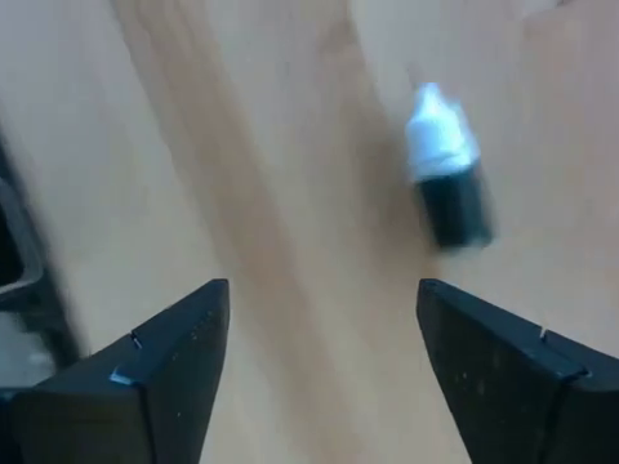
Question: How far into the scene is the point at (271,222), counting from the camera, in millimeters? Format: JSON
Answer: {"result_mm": 144}

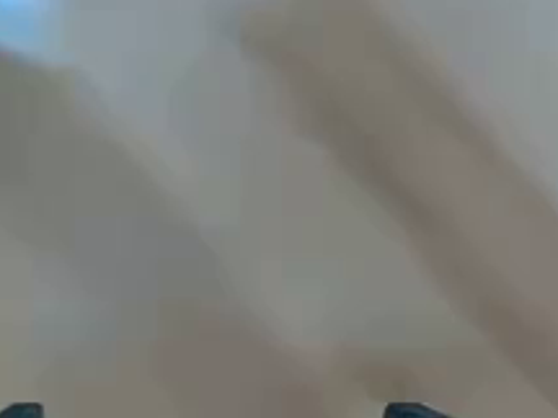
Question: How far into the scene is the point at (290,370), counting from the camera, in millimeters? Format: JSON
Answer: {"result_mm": 165}

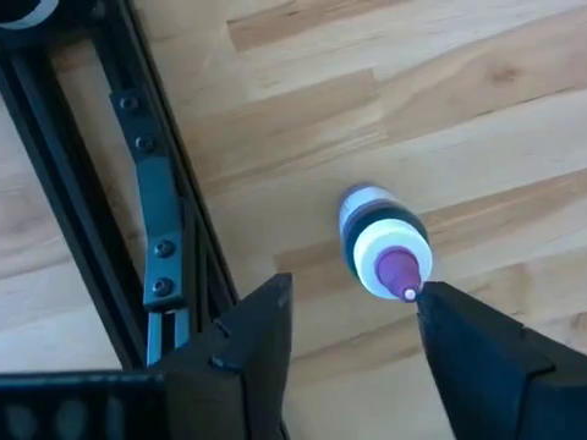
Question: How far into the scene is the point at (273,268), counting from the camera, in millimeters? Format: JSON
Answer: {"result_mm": 245}

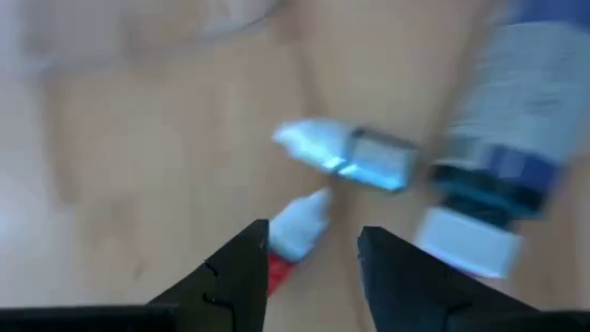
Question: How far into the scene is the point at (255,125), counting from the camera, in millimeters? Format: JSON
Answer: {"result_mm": 139}

